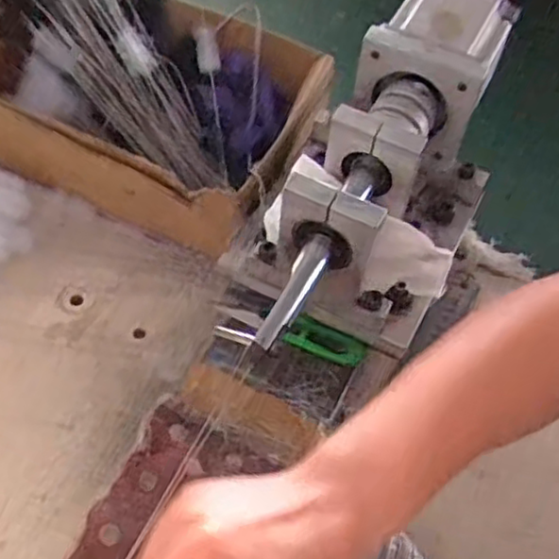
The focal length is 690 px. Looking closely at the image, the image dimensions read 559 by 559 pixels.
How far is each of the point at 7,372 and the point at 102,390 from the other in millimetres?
75

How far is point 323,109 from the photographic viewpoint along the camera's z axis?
56.5cm

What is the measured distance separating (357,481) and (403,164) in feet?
0.746

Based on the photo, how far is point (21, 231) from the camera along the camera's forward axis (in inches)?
22.36

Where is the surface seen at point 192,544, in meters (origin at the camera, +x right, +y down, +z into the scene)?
(-0.033, 0.101, 0.257)

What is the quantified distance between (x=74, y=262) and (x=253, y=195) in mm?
172

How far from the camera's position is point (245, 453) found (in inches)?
17.07

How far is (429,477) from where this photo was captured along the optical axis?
1.028 ft

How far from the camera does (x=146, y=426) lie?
432mm

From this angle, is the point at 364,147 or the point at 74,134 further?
the point at 74,134

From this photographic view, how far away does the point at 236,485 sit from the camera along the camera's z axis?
0.300 metres

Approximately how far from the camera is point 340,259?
428mm

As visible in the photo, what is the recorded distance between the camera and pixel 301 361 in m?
0.495

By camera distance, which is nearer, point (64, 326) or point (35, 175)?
point (64, 326)

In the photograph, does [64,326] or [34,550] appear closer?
[34,550]

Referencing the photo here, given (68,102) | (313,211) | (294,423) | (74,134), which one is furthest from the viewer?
(68,102)

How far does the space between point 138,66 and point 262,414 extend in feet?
1.072

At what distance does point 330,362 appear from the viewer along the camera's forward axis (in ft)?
1.617

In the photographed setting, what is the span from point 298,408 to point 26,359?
0.220m

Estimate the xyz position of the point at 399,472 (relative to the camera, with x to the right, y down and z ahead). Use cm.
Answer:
(5.4, 8.7, 30.6)

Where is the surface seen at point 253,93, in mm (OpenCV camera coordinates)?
(-23, -161, 614)

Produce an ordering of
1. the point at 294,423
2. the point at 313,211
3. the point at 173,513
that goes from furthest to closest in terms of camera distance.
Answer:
the point at 294,423 → the point at 313,211 → the point at 173,513

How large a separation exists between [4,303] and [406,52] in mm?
360
